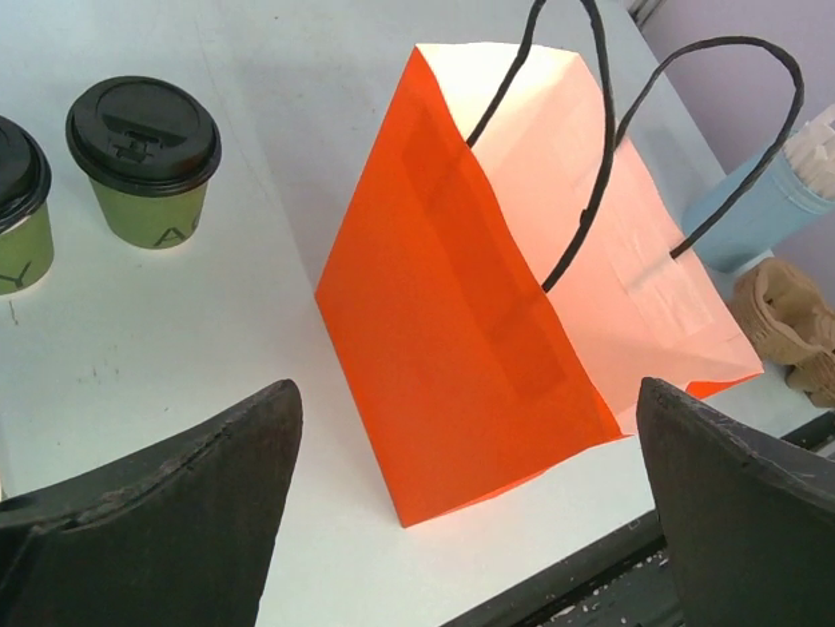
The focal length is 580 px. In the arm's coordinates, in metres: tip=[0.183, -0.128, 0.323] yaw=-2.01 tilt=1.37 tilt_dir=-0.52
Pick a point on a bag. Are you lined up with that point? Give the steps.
Bag: pixel (497, 368)
Going straight down, the gripper lands at: (294, 536)
Offset right in the image: about 0.061 m
Offset up in the image: about 0.058 m
Image right, in the arm's axes = (cos(yaw), sin(yaw)) = (cos(-2.01), sin(-2.01)) = (-0.425, -0.905)
Image up, in the arm's axes = (-sin(yaw), cos(yaw)) = (0.905, -0.425)
Move = offset right * image right + offset up * image up = 0.061 * (-0.425, -0.905) + 0.058 * (0.905, -0.425) = (0.027, -0.080) m
New position = tip + move = (0.183, -0.128) + (0.027, -0.080) = (0.210, -0.208) m
Length of the move = sqrt(0.027^2 + (-0.080)^2) = 0.084 m
Lined up (within 0.02 m)? 0.084 >= 0.02, so no
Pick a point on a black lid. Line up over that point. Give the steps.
Black lid: pixel (143, 134)
Going straight down, the gripper lands at: (294, 536)
Offset right in the image: about -0.142 m
Offset up in the image: about 0.220 m
Image right, in the arm's axes = (cos(yaw), sin(yaw)) = (cos(-2.01), sin(-2.01)) = (-0.425, -0.905)
Image up, in the arm's axes = (-sin(yaw), cos(yaw)) = (0.905, -0.425)
Move = offset right * image right + offset up * image up = -0.142 * (-0.425, -0.905) + 0.220 * (0.905, -0.425) = (0.259, 0.035) m
New position = tip + move = (0.183, -0.128) + (0.259, 0.035) = (0.442, -0.093) m
Length of the move = sqrt(0.259^2 + 0.035^2) = 0.261 m
Lined up before the move (within 0.02 m)? 0.261 >= 0.02, so no
